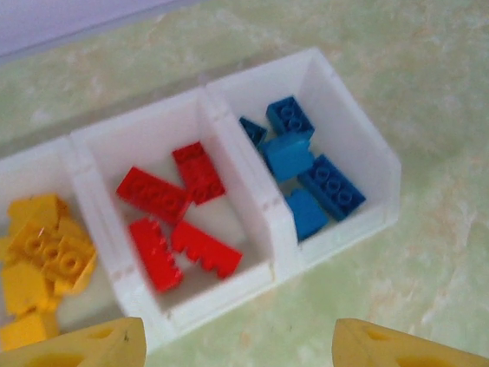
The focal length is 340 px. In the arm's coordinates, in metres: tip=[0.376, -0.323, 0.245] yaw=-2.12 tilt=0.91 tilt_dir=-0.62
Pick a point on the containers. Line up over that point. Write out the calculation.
Containers: at (209, 303)
Going straight down, the gripper lands at: (216, 337)
Gap right in the image ≈ -0.007 m
Gap up in the image ≈ 0.025 m
Image right, in the arm's axes = (cos(yaw), sin(yaw)) = (cos(-2.12), sin(-2.12)) = (-0.522, -0.853)
Image up, in the arm's axes = (-sin(yaw), cos(yaw)) = (0.853, -0.522)
Move = gap right × image right + gap up × image up = -0.007 × (-0.522, -0.853) + 0.025 × (0.853, -0.522) = (0.025, -0.007) m
New position = tip + move = (0.376, -0.323) + (0.025, -0.007) = (0.401, -0.330) m
Distance to move = √(0.025² + (-0.007)²) = 0.026 m
Lined up to begin with (within 0.02 m)? 0.026 ≥ 0.02, so no
